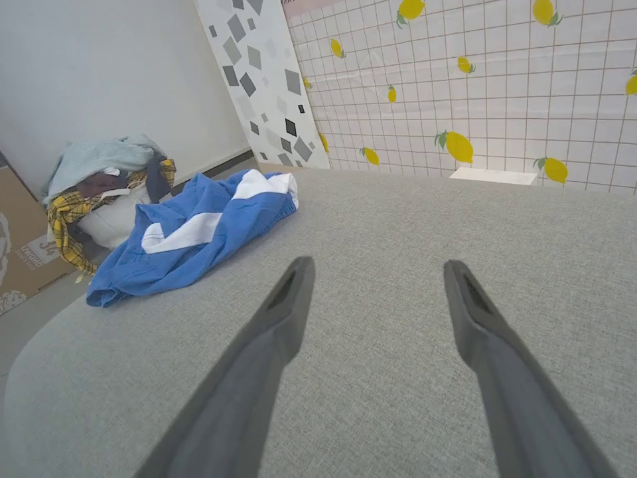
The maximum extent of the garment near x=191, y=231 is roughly 251 millimetres.
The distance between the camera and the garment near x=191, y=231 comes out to 354 millimetres.
